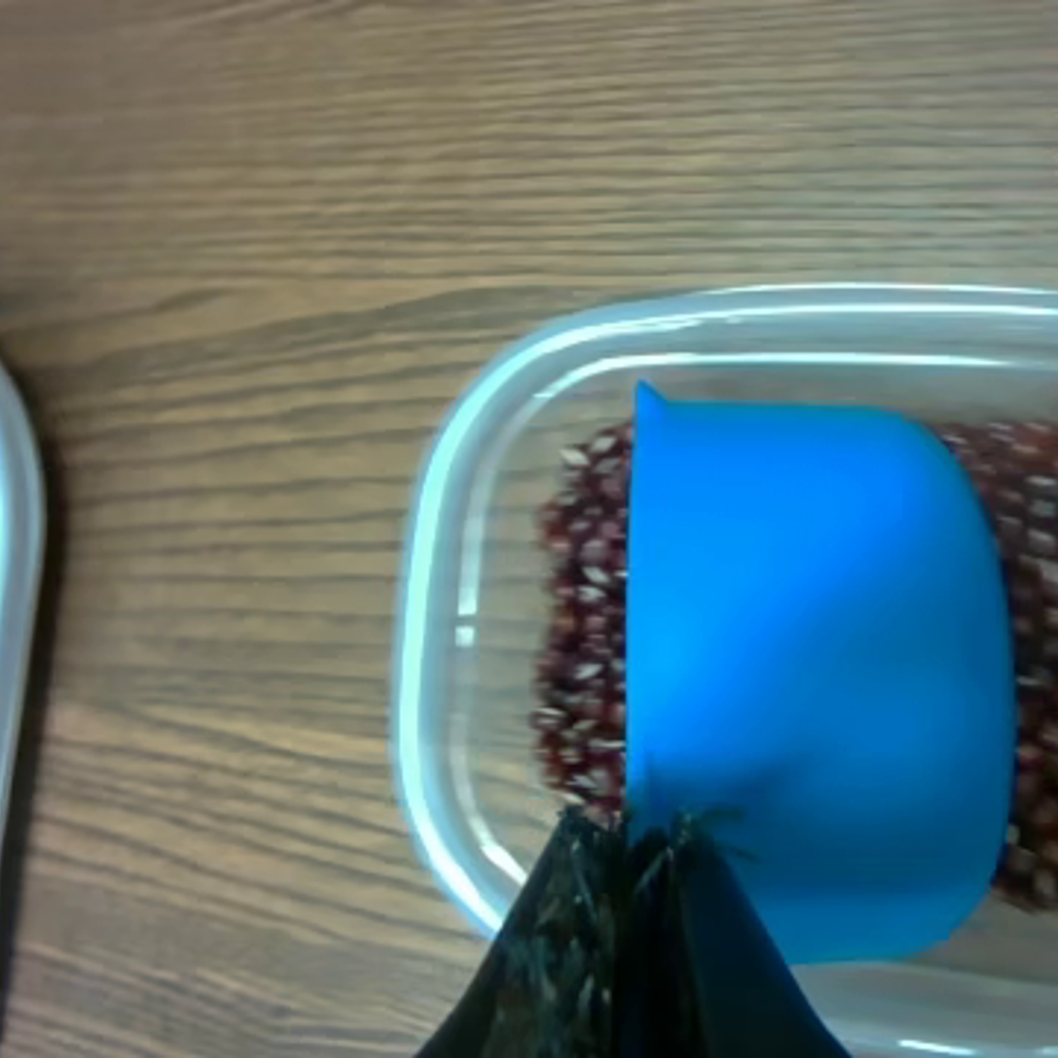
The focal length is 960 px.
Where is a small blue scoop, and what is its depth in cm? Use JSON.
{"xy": [821, 665], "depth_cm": 11.1}
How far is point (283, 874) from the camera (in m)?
0.25
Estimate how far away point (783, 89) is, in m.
0.23
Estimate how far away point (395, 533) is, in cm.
25.1
